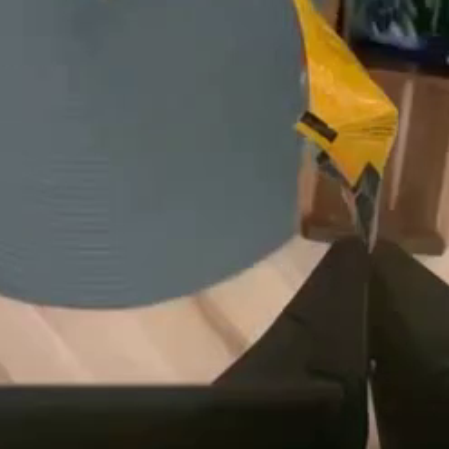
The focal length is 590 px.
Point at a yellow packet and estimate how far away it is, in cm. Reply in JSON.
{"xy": [350, 122], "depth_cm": 11.3}
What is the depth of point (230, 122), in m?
0.338
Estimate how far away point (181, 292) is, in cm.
35.6
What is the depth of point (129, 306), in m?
0.359
